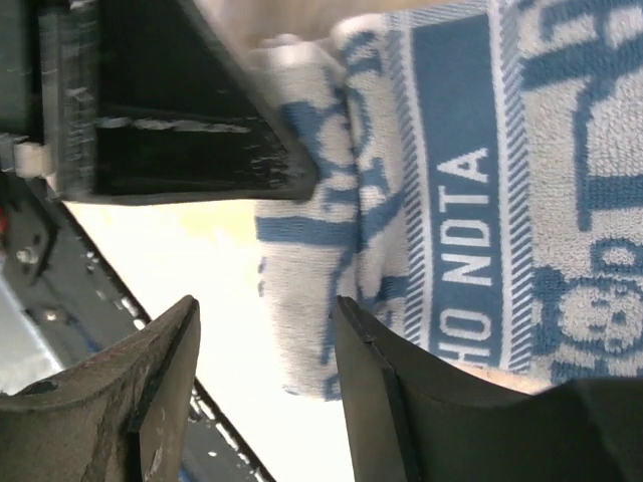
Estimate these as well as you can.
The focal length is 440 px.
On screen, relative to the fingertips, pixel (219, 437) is lower.
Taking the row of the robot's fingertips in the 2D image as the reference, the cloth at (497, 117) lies above it.
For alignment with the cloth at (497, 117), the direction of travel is right.
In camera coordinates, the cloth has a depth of 14 cm.
